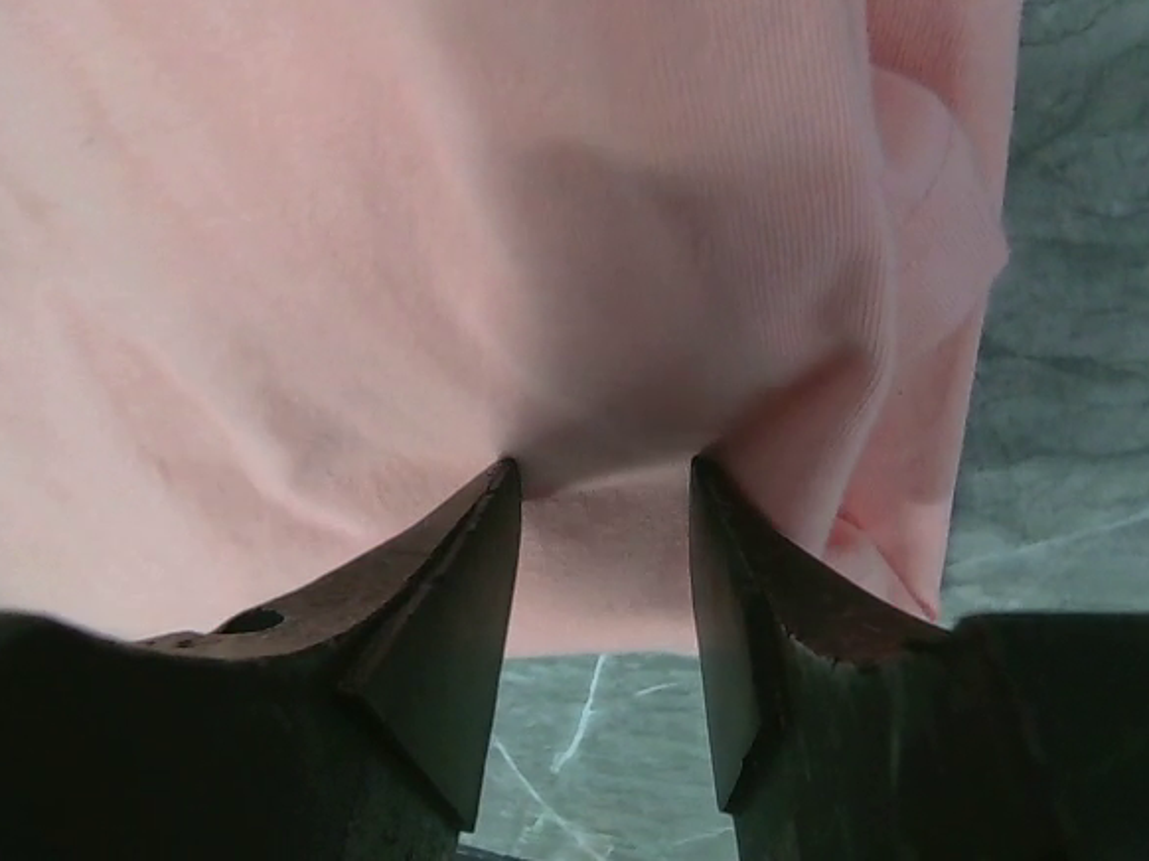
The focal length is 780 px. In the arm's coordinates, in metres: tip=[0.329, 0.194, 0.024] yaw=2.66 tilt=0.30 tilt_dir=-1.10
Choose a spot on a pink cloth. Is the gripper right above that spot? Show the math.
Pink cloth: pixel (476, 212)
Where the gripper would land: (601, 479)
Error right in the image ~ -0.018 m
Error up in the image ~ 0.054 m
Image right, in the arm's axes = (cos(yaw), sin(yaw)) = (cos(2.66), sin(2.66)) = (-0.886, 0.463)
Image up, in the arm's axes = (-sin(yaw), cos(yaw)) = (-0.463, -0.886)
Move = error right * image right + error up * image up = -0.018 * (-0.886, 0.463) + 0.054 * (-0.463, -0.886) = (-0.009, -0.056) m
Goal = tip + move = (0.329, 0.194) + (-0.009, -0.056) = (0.320, 0.138) m
Distance to move = sqrt((-0.009)**2 + (-0.056)**2) = 0.057 m
Lined up (within 0.02 m)? 0.057 >= 0.02, so no
